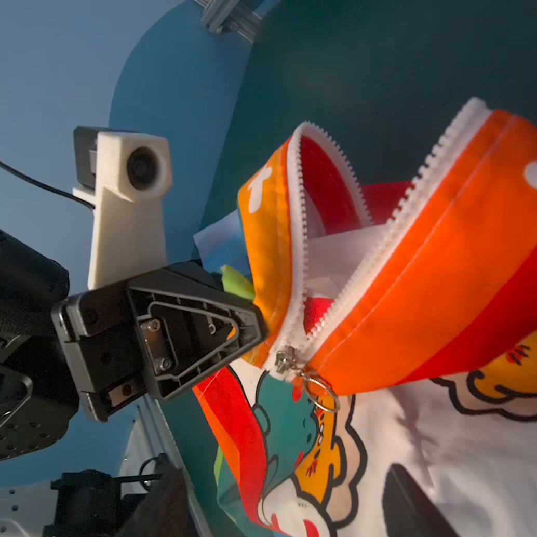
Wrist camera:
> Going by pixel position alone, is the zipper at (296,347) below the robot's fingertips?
no
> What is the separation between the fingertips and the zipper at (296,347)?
66 millimetres
